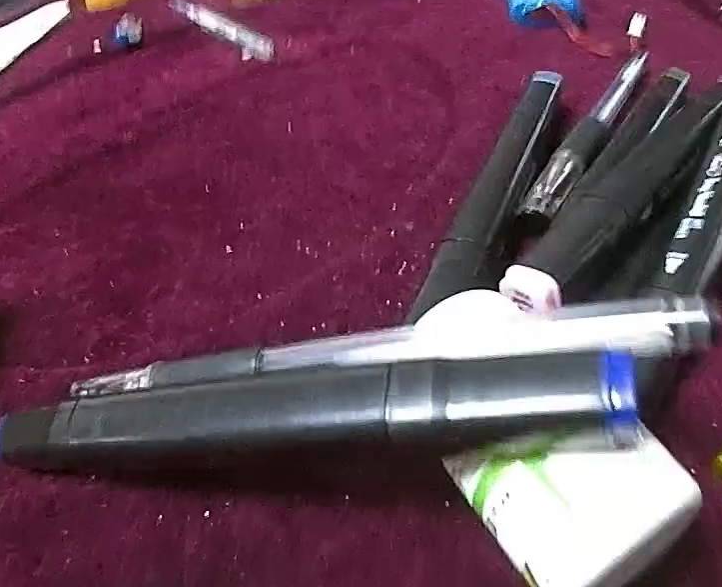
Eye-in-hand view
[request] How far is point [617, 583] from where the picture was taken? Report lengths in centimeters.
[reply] Approx. 8.6 centimeters.
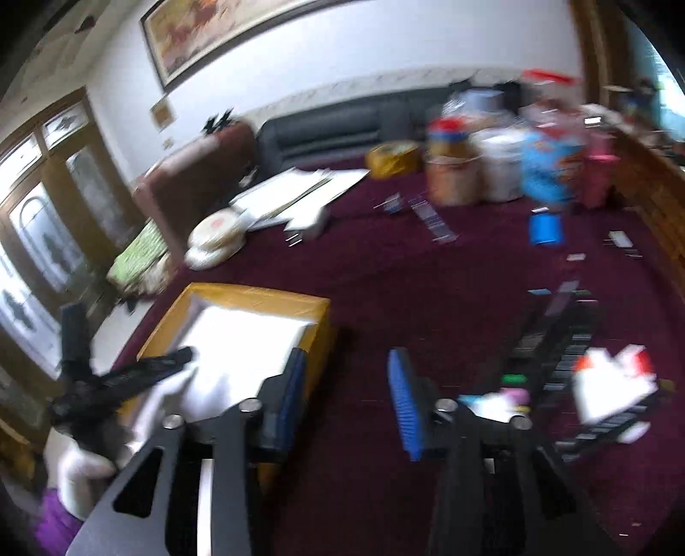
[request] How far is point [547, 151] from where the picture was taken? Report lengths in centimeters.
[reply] Approx. 24.7 centimeters.
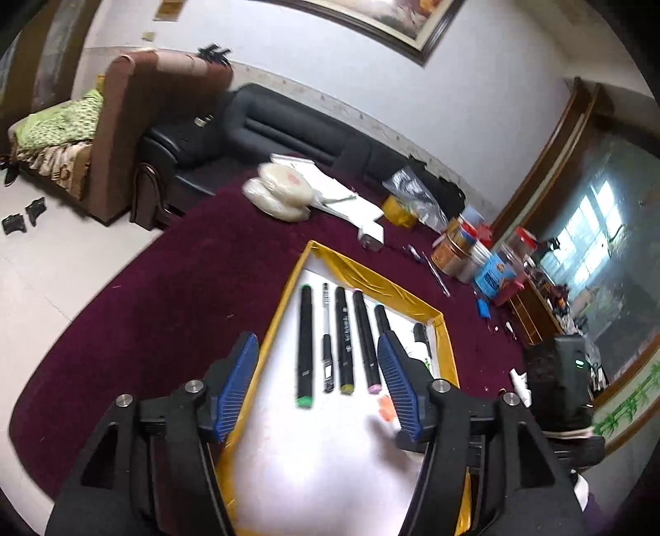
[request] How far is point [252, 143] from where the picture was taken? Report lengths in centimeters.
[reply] Approx. 128.6 centimeters.
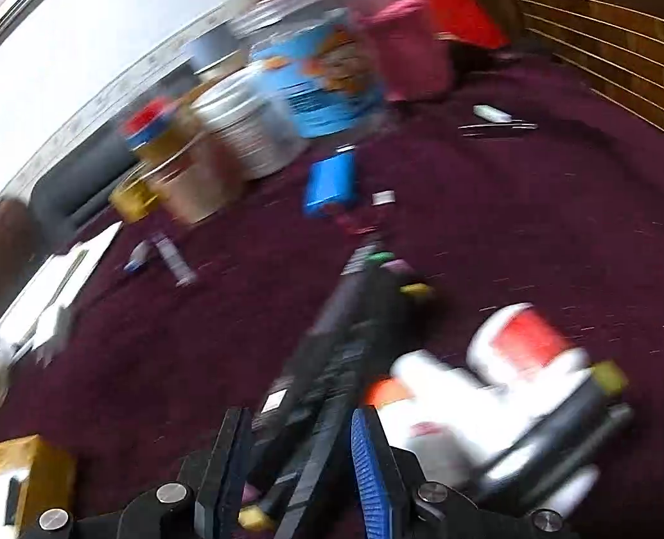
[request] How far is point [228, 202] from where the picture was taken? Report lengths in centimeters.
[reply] Approx. 39.9 centimeters.
